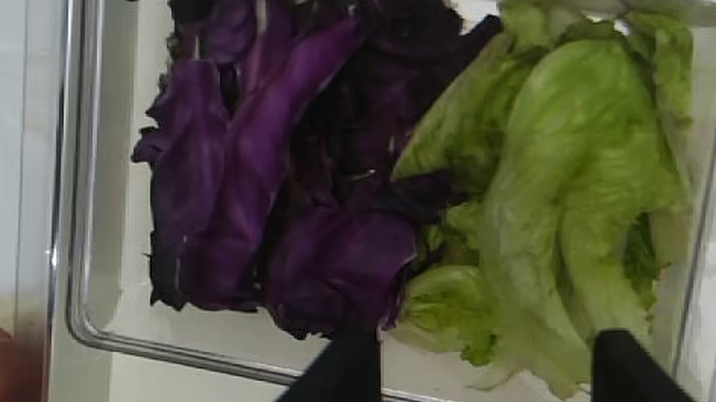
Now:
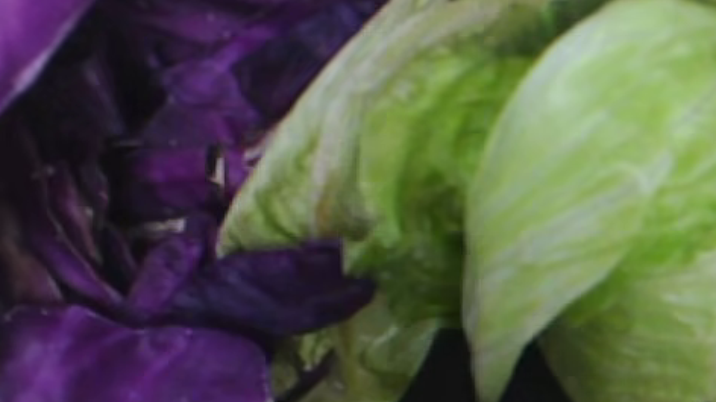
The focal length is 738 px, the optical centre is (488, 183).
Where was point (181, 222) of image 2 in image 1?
[371, 171]
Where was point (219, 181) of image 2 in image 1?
[391, 149]
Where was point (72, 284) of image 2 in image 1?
[318, 198]
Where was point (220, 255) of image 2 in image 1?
[393, 181]
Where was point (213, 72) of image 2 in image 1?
[393, 92]
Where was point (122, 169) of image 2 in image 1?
[346, 141]
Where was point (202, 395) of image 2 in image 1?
[382, 248]
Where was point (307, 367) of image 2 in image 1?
[431, 249]
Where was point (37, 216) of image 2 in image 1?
[306, 162]
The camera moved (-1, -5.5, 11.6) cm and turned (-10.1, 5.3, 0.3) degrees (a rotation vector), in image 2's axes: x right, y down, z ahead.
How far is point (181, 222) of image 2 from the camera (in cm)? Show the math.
Same point in image 1: (371, 171)
Lens distortion: small
With the camera's turn undone = (371, 171) rotated by (10.1, -5.3, -0.3) degrees = (296, 38)
Shift in y = 38 - 222 = -184 px
Pixels from centre = 38 - 183 = -145 px
Depth = (focal length · move down - pixels from centre · move ahead) / shift = (738 · (-5.5) - (-145) · 11.6) / (-184) = (-4059 - (-1682)) / (-184) = -2377 / (-184) = 12.9 cm
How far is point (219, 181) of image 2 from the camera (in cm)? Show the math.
Same point in image 1: (391, 149)
Lens distortion: small
With the camera's turn undone = (391, 149) rotated by (10.1, -5.3, -0.3) degrees = (317, 15)
Shift in y = 15 - 181 = -166 px
Pixels from centre = 15 - 183 = -168 px
Depth = (focal length · move down - pixels from centre · move ahead) / shift = (738 · (-5.5) - (-168) · 11.6) / (-166) = (-4059 - (-1948.8)) / (-166) = -2110.2 / (-166) = 12.7 cm
